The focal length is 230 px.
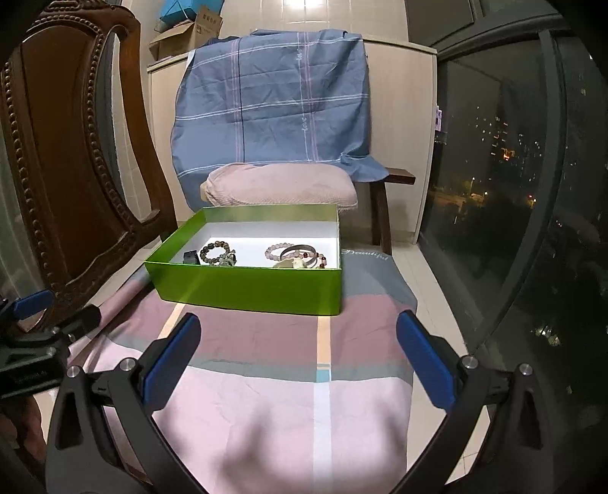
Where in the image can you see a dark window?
[494,171]

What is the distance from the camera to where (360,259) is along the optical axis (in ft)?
1.242

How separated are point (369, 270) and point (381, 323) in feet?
0.353

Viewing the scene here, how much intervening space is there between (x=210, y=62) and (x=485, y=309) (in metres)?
1.570

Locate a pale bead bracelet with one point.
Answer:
(276, 251)

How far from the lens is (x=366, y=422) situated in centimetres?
16.1

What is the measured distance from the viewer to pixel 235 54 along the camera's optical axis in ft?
2.589

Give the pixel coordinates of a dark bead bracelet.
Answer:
(213, 251)

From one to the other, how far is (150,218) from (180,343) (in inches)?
14.16

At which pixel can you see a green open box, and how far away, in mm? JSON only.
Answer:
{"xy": [251, 285], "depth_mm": 269}

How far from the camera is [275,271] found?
0.254 m

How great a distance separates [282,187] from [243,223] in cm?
12.6

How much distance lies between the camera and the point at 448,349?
0.238ft

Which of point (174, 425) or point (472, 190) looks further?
point (472, 190)

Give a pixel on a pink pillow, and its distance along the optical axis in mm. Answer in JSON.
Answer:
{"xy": [281, 186], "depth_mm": 514}

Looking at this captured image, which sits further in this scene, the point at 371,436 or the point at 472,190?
the point at 472,190

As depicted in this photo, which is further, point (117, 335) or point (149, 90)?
point (149, 90)

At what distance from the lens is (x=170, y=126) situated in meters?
1.046

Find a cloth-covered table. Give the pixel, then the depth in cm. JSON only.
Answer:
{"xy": [289, 399], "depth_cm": 18.9}

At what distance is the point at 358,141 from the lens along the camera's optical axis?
95.4 centimetres

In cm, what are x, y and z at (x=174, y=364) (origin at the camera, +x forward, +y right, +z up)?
(7.7, -5.2, -4.8)

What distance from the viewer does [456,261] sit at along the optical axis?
33.69 inches

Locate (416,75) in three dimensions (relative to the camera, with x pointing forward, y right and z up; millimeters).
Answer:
(785, 552, 816)
